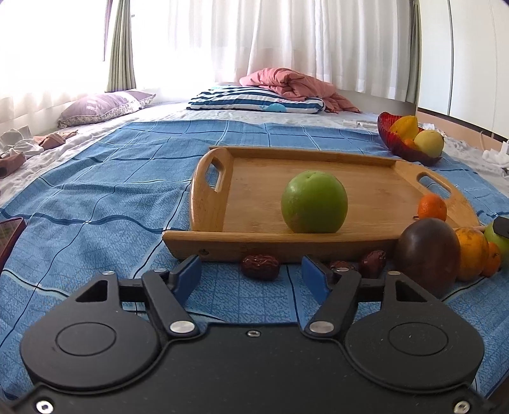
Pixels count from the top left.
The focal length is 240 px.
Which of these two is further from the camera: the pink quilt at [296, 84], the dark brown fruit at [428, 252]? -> I think the pink quilt.
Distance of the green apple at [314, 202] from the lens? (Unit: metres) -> Approximately 0.180 m.
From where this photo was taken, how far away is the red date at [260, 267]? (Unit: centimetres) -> Maybe 16.2 cm.
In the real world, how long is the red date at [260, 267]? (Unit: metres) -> Roughly 0.029 m at its longest.
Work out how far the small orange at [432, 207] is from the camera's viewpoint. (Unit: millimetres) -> 207 mm.
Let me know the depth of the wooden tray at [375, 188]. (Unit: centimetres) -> It's roughly 31.1 cm from the lens.
